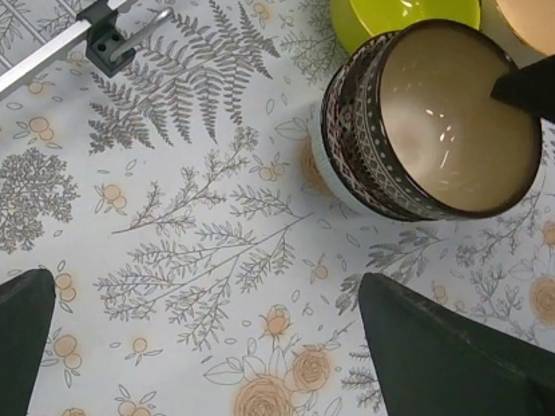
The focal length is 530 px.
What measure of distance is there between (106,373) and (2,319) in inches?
7.81

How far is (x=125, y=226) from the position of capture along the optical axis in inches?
12.28

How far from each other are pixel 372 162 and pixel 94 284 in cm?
17.2

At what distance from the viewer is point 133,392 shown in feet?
0.965

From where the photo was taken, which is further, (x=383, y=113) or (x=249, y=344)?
(x=249, y=344)

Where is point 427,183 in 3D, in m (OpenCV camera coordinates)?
(0.082, -0.013, 0.304)

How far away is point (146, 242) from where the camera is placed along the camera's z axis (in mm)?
316

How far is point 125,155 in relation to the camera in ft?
1.054

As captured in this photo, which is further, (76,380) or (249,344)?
(249,344)

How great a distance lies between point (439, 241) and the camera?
0.412 meters

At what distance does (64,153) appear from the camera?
305mm

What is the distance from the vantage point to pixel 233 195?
1.139 feet

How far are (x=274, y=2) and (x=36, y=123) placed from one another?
0.647 ft

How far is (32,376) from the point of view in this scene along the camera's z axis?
0.418 ft

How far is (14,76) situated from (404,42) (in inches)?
8.02

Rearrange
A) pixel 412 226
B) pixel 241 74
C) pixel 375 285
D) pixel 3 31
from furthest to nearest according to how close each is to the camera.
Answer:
pixel 412 226 > pixel 241 74 > pixel 3 31 > pixel 375 285

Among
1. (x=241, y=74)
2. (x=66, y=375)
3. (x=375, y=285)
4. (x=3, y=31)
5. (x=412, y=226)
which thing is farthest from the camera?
(x=412, y=226)

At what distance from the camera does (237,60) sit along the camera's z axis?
370mm

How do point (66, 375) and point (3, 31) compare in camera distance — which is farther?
point (3, 31)

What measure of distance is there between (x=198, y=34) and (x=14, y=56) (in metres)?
0.123

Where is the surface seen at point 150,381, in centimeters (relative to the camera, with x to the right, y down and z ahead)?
(-7.5, 10.2, 30.0)

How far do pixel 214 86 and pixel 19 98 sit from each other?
0.416 ft

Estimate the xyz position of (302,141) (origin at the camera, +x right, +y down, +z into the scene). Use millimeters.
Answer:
(17, -47, 379)
